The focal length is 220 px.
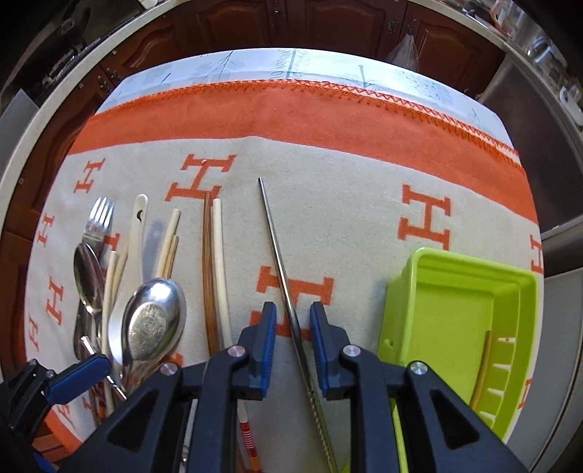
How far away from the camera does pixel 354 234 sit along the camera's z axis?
140 millimetres

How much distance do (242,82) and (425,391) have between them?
0.919 feet

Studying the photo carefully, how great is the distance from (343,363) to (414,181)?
142mm

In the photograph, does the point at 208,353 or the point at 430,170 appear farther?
the point at 430,170

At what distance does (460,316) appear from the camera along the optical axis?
121mm

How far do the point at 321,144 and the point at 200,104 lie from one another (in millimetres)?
135

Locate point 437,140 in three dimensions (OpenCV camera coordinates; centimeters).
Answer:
(13.7, -10.4, 15.9)

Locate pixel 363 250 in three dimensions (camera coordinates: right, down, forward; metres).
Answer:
(0.045, 0.000, 0.137)

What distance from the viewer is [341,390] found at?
6.8 centimetres

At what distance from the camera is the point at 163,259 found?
13.8cm

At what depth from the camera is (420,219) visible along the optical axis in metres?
0.141

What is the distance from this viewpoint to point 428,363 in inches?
4.53

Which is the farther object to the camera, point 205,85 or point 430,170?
point 205,85

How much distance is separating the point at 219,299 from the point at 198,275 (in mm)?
22

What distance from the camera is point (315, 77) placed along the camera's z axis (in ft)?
0.609

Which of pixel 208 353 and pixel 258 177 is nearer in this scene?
pixel 208 353

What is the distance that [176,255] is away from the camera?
0.140 metres

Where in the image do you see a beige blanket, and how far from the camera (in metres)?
(346, 203), 0.145 metres
